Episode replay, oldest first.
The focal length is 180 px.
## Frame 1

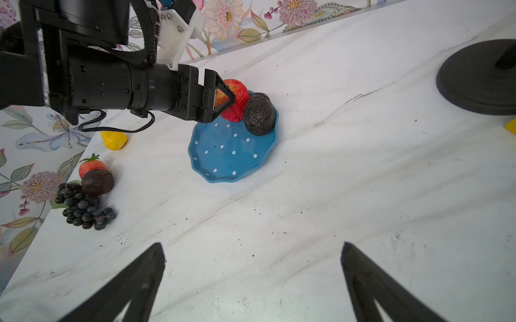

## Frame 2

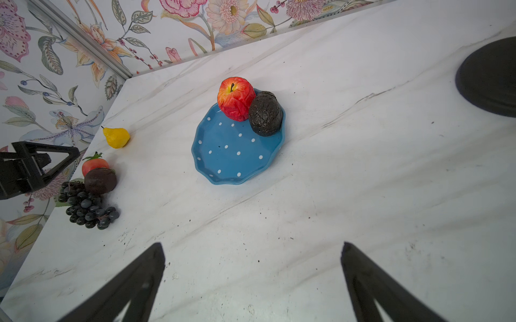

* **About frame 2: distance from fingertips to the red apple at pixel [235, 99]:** 26.4 cm.
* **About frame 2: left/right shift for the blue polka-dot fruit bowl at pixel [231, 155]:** Left 4.2 cm.
